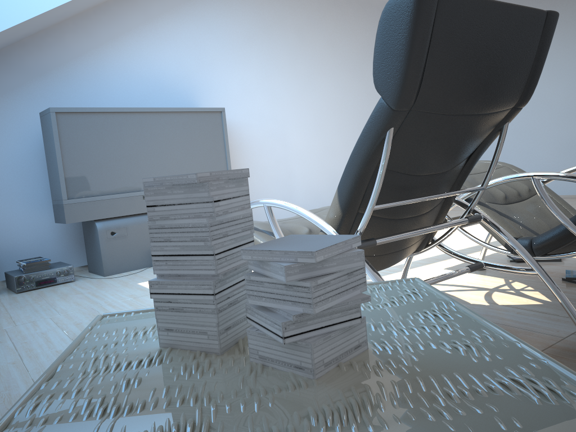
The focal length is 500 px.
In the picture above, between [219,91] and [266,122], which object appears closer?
[219,91]

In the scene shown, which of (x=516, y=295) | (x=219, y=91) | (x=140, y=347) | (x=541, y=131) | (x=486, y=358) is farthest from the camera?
(x=541, y=131)

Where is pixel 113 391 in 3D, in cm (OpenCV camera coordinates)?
(-25, 25, 70)

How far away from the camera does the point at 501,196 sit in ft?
8.47

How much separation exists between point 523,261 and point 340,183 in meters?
2.19

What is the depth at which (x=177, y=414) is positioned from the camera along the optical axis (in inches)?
24.1

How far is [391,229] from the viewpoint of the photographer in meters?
1.91

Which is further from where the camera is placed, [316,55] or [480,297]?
[316,55]

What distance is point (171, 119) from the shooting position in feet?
15.5

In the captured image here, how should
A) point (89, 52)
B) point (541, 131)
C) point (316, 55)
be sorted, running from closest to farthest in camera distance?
point (89, 52) → point (316, 55) → point (541, 131)

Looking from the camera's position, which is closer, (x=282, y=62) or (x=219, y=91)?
(x=219, y=91)

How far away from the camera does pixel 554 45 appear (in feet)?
21.7

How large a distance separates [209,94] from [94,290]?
102 inches

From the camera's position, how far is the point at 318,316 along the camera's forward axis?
70 cm

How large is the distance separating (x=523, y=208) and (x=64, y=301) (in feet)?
9.89

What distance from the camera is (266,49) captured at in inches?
230

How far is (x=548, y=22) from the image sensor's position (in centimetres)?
171

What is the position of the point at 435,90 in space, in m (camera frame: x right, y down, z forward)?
(0.45, -0.38, 1.51)

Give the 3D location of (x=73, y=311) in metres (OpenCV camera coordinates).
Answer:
(-1.38, 0.61, 3.21)

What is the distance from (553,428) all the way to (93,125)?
14.2 ft

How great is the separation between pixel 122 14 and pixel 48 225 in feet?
7.06

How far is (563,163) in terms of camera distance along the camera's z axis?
6709mm

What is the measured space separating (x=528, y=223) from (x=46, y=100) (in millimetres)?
4088
